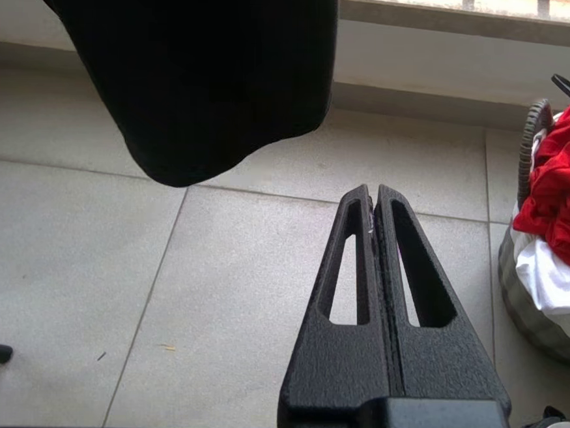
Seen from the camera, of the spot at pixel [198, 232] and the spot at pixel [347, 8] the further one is the spot at pixel [198, 232].
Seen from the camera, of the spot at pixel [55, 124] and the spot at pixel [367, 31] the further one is the spot at pixel [55, 124].
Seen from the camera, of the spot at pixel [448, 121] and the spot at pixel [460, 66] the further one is the spot at pixel [448, 121].
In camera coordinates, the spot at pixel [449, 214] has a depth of 32.2 inches.
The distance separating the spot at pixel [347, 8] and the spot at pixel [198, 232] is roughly 19.5 inches.
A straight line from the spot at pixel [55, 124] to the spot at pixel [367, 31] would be 27.9 inches long.
